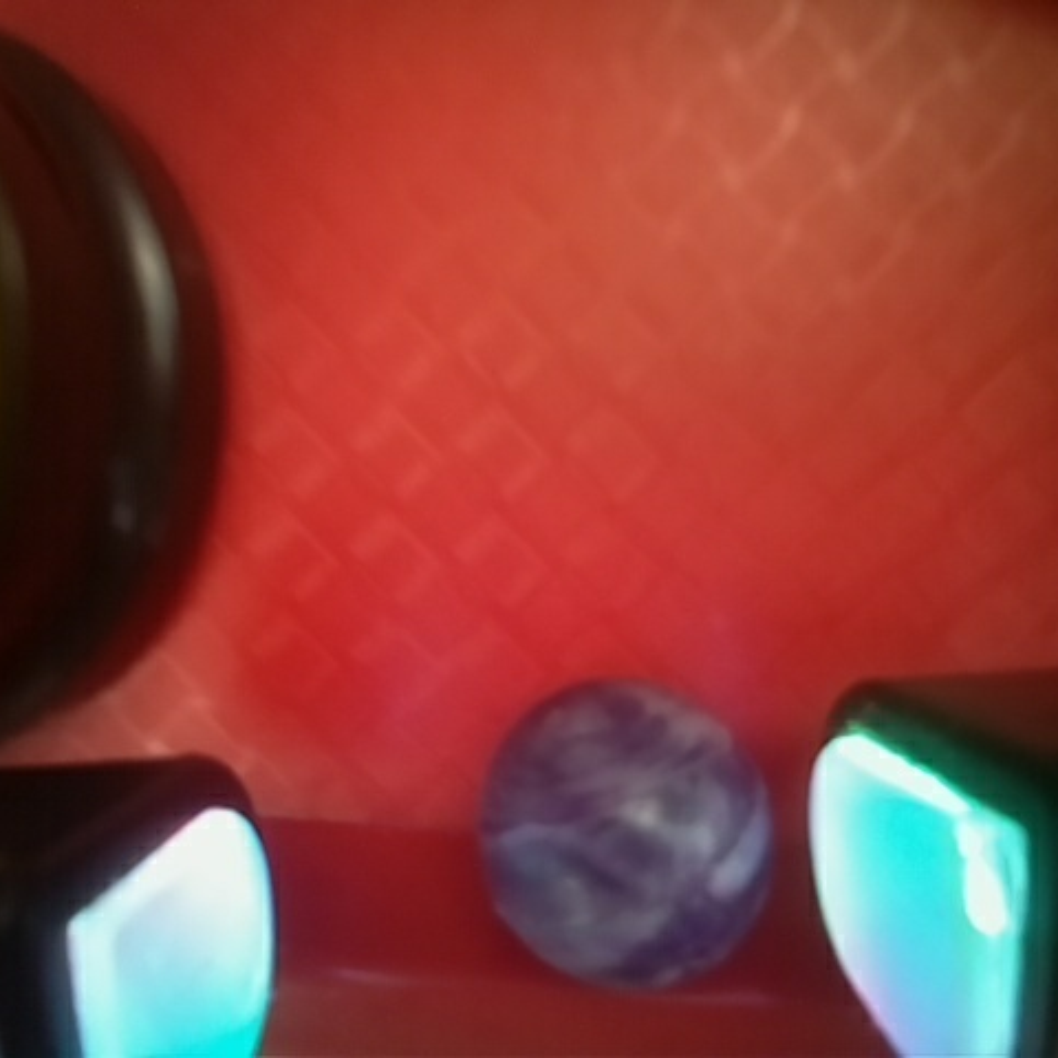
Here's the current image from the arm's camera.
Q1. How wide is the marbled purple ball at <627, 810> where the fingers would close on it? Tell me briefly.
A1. Around 0.9 inches, I'd say.

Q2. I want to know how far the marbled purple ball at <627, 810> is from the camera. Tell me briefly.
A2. The camera is 2.2 inches from the marbled purple ball at <627, 810>.

